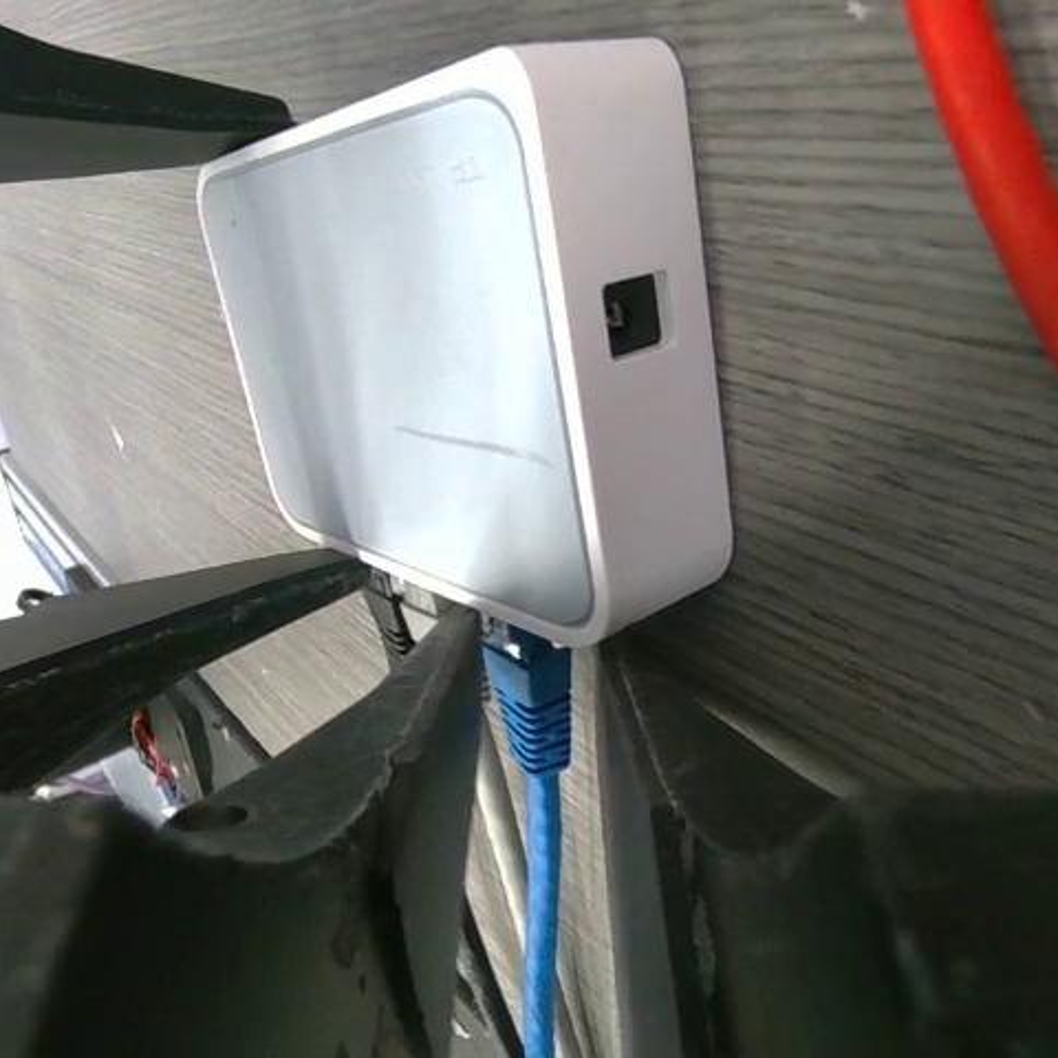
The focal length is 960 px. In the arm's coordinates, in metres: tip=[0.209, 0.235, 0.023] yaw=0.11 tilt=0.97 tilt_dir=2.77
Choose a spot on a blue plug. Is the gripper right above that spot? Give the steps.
Blue plug: at (525, 688)
Going straight down, the gripper lands at: (530, 640)
Error right in the picture ≈ 0.006 m
Error up in the picture ≈ -0.004 m
Picture right, in the arm's axes = (cos(yaw), sin(yaw)) = (cos(0.11), sin(0.11)) = (0.994, 0.110)
Picture up, in the arm's axes = (-sin(yaw), cos(yaw)) = (-0.110, 0.994)
Move = error right × picture right + error up × picture up = 0.006 × (0.994, 0.110) + (-0.004) × (-0.110, 0.994) = (0.006, -0.003) m
New position = tip + move = (0.209, 0.235) + (0.006, -0.003) = (0.215, 0.232) m
Distance to move = √(0.006² + (-0.003)²) = 0.007 m
Lined up (within 0.02 m)? 0.007 < 0.02, so yes
